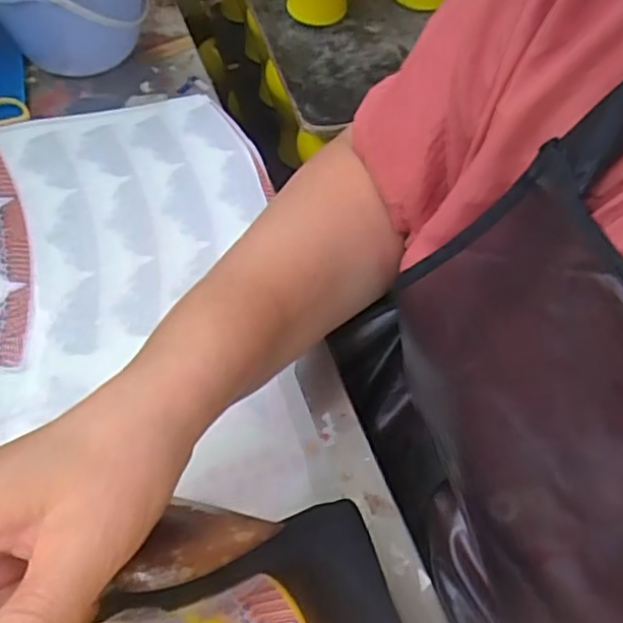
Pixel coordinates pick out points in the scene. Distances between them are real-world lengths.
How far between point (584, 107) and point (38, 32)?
46.3 centimetres

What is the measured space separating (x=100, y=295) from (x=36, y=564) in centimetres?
26.5

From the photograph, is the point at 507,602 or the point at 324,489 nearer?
the point at 507,602

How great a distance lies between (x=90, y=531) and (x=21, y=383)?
0.751 feet

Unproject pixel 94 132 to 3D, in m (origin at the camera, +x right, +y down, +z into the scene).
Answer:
(-0.182, -0.150, 0.531)

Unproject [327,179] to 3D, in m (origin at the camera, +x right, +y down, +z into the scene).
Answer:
(0.009, -0.075, 0.364)

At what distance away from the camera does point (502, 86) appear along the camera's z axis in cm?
25.2

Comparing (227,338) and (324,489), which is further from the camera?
(324,489)

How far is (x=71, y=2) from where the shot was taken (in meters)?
0.470

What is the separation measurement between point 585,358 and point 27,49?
534 mm

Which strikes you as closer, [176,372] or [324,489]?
[176,372]

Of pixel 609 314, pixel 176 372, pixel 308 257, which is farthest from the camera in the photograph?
pixel 308 257

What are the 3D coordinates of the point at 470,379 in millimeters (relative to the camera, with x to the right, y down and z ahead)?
(67, 29, 278)

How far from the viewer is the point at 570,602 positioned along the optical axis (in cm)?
25.6

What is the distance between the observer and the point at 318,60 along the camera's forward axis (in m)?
0.700

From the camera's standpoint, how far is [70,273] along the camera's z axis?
1.516ft

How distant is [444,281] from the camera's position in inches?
11.21

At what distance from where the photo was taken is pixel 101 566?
0.710 ft

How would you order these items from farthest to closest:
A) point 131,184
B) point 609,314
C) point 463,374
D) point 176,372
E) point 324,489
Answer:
point 131,184, point 324,489, point 463,374, point 176,372, point 609,314

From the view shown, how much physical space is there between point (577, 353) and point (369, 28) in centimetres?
60.5

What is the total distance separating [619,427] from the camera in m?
0.231

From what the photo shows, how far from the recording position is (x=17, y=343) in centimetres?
43.2

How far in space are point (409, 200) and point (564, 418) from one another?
141 mm
